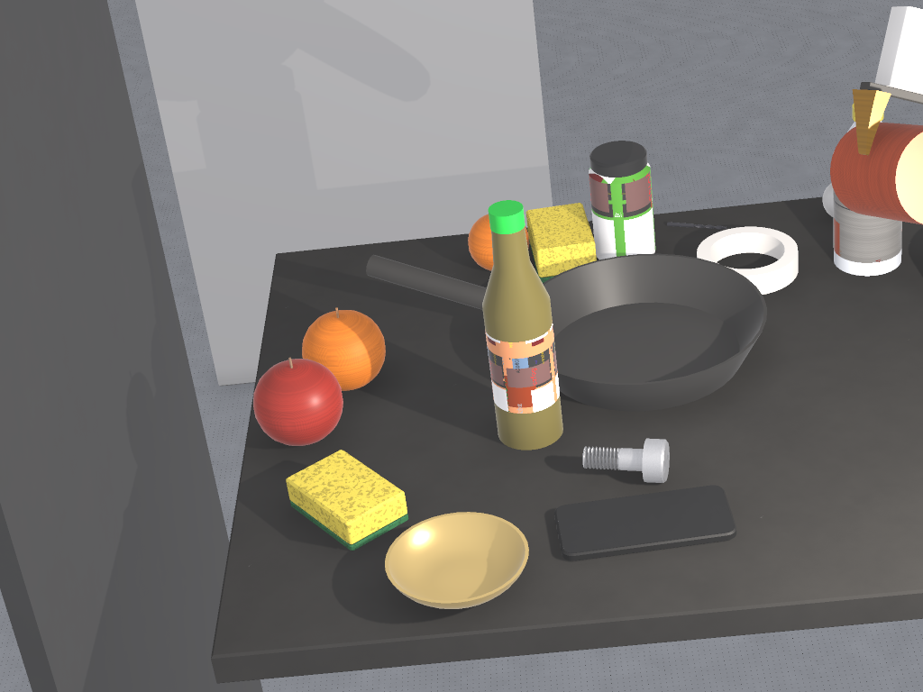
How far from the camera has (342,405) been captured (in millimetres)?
1698

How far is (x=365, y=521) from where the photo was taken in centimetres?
155.5

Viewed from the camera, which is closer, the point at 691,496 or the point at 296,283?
the point at 691,496

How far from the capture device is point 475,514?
153.9 cm

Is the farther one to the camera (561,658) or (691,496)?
(561,658)

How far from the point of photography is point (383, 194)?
129.37 inches

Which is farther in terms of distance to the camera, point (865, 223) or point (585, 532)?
point (865, 223)

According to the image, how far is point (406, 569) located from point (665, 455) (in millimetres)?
249

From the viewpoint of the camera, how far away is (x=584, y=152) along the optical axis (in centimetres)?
418.2

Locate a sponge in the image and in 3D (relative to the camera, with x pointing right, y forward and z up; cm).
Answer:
(560, 239), at (10.2, 190.5, 11.1)

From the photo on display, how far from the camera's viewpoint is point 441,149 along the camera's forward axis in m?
3.24

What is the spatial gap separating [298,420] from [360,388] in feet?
0.43

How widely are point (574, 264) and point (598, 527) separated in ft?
1.43

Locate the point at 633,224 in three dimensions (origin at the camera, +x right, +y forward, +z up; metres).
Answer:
(0.177, 1.887, 0.125)

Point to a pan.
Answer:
[631, 325]

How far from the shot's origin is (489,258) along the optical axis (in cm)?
191.1

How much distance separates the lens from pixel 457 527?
1542 millimetres

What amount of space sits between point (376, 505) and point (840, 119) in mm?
2858

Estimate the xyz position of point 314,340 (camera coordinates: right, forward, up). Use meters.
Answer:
(-0.140, 1.741, 0.006)
